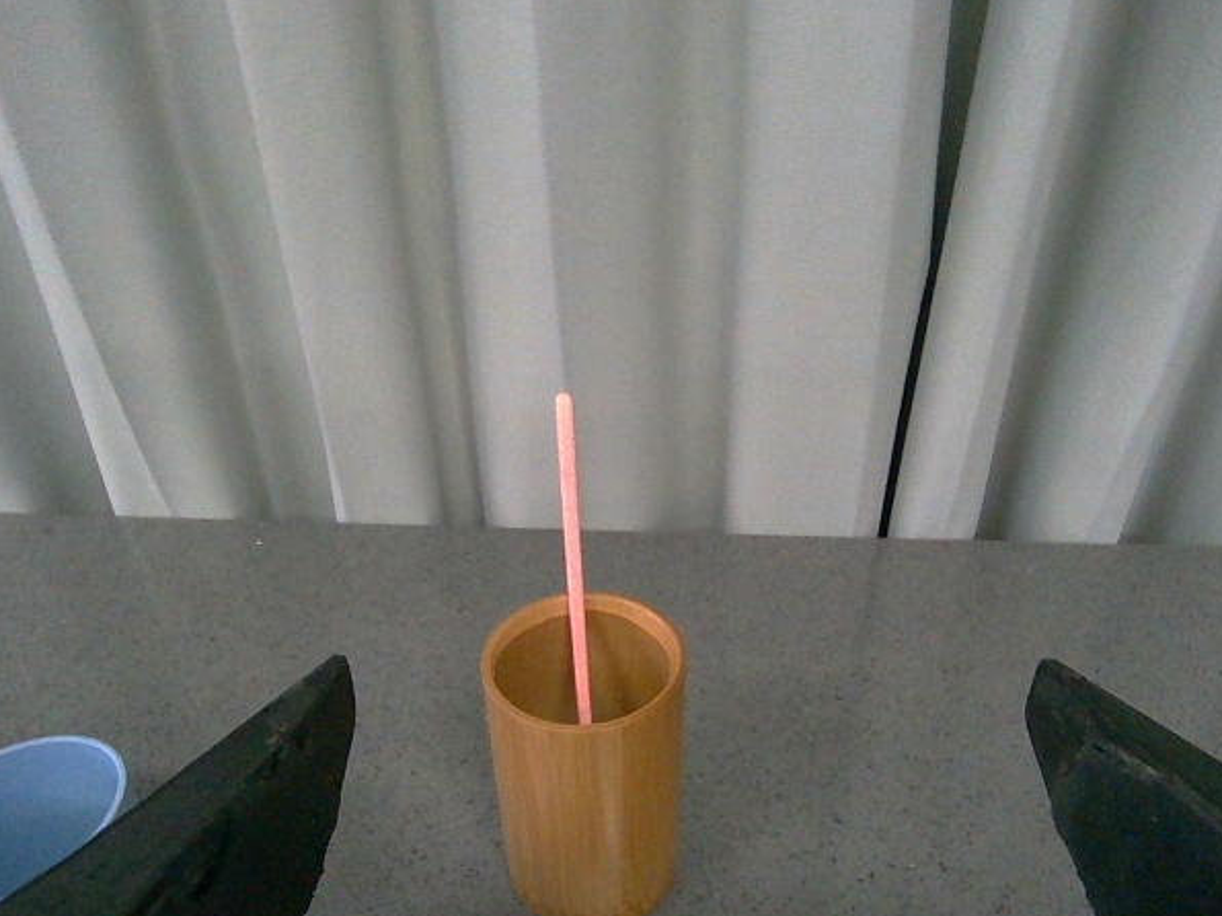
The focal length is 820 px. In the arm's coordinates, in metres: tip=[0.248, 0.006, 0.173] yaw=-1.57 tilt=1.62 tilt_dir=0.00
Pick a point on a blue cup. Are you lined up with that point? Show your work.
Blue cup: at (29, 799)
Going straight down, the gripper lands: below the picture
Error right in the picture ≈ -0.250 m
Error up in the picture ≈ 0.157 m
Picture right, in the arm's axes = (cos(yaw), sin(yaw)) = (cos(-1.57), sin(-1.57)) = (0.001, -1.000)
Picture up, in the arm's axes = (-sin(yaw), cos(yaw)) = (1.000, 0.001)
Move = error right × picture right + error up × picture up = -0.250 × (0.001, -1.000) + 0.157 × (1.000, 0.001) = (0.157, 0.250) m
New position = tip + move = (0.248, 0.006) + (0.157, 0.250) = (0.405, 0.256) m
Length of the move = √(0.157² + 0.250²) = 0.295 m
Lined up (within 0.02 m)? 0.295 ≥ 0.02, so no
